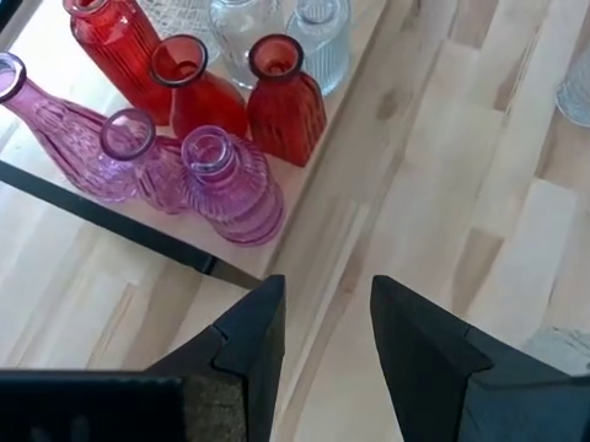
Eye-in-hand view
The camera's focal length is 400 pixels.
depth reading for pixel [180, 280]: 388 mm
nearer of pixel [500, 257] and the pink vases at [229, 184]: The pink vases at [229, 184]
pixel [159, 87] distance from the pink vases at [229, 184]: 138 mm
